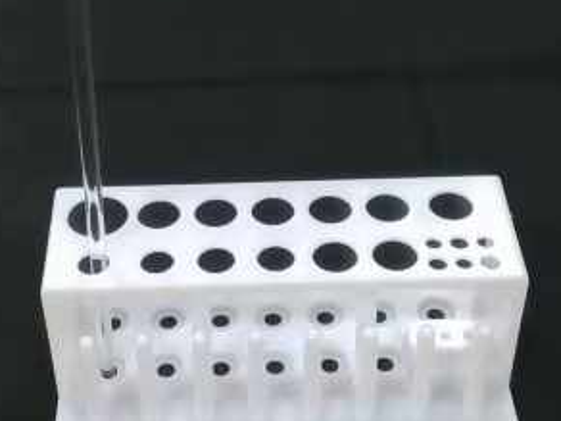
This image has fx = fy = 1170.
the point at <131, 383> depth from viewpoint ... 590 millimeters
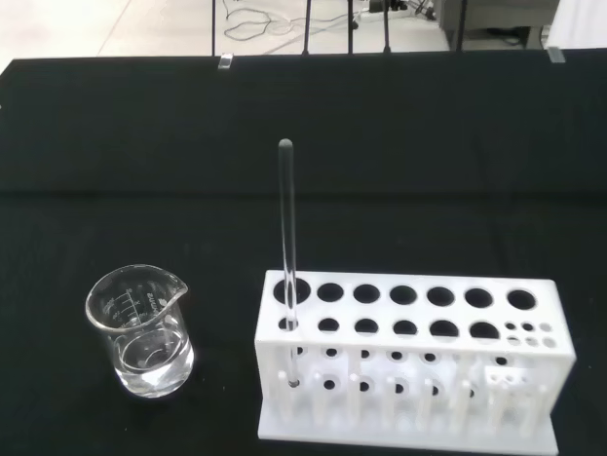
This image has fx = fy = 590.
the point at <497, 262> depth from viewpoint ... 604 millimeters
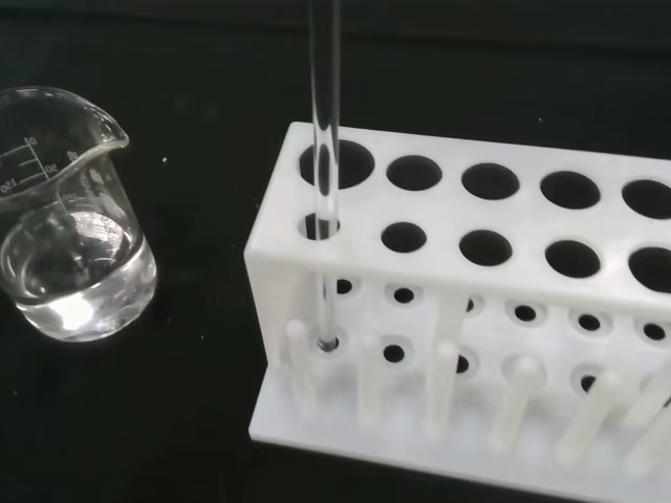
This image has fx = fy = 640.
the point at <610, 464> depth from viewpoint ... 254 millimeters
